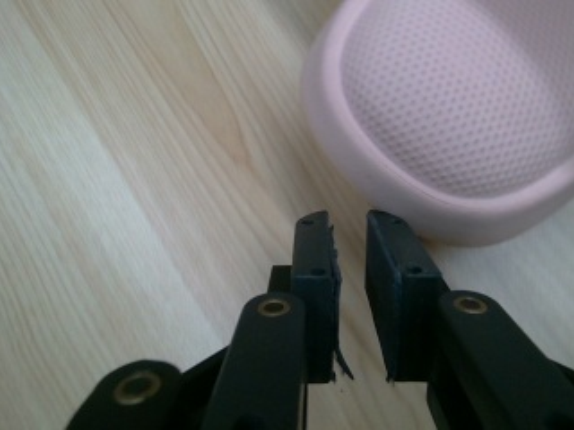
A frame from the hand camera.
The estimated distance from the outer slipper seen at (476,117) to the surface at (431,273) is 60 millimetres.
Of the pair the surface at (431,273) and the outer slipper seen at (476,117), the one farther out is the outer slipper seen at (476,117).
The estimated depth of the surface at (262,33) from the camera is 148 millimetres.
